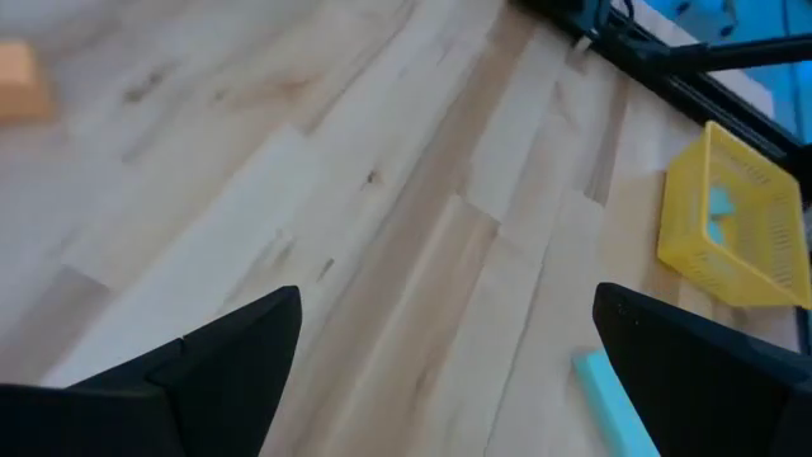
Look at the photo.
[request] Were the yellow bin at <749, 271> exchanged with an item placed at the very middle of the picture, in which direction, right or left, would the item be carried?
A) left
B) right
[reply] B
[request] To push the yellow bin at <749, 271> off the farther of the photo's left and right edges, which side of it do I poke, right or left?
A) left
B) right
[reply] B
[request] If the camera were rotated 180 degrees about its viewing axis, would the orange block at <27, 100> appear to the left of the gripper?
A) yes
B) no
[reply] B
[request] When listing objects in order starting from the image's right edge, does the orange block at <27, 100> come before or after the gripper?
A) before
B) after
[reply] B
